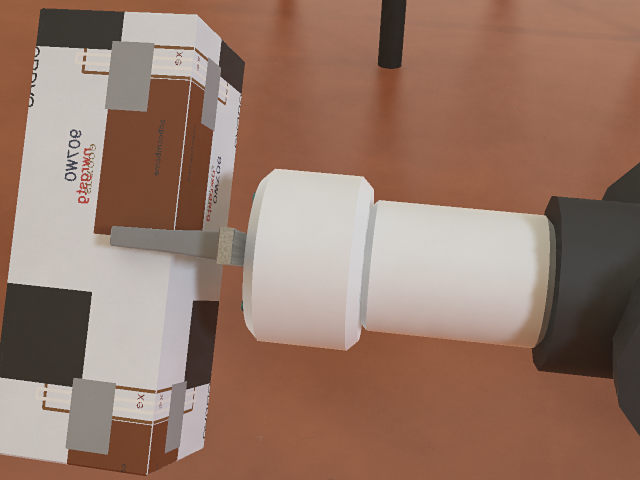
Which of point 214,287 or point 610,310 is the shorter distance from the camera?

point 610,310

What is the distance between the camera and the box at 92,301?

354 mm

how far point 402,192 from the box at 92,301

450 mm

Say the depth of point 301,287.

346 mm

